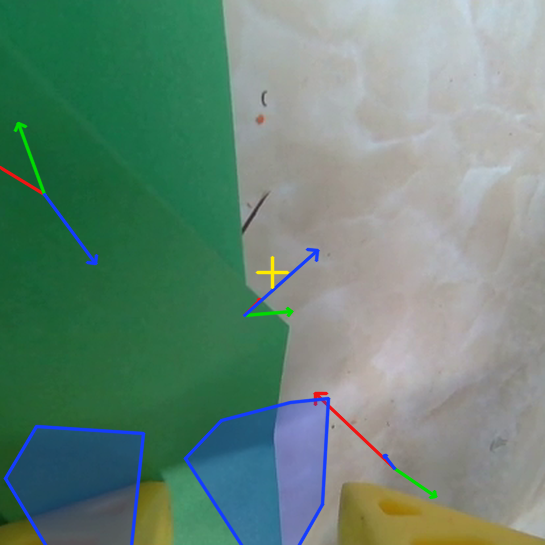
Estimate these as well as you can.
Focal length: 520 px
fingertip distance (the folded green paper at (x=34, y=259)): 0.058 m
